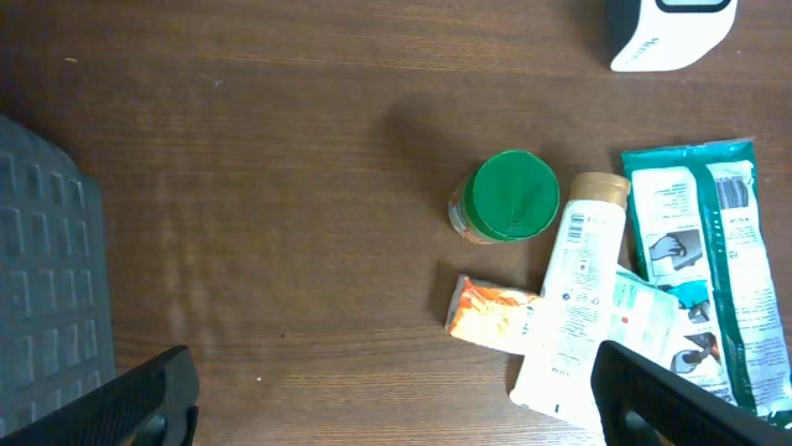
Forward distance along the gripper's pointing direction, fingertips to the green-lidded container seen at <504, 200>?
20 cm

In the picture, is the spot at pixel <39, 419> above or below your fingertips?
below

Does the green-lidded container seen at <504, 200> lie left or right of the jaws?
right

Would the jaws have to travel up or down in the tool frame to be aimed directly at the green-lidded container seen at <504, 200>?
down

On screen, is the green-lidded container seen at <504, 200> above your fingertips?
yes

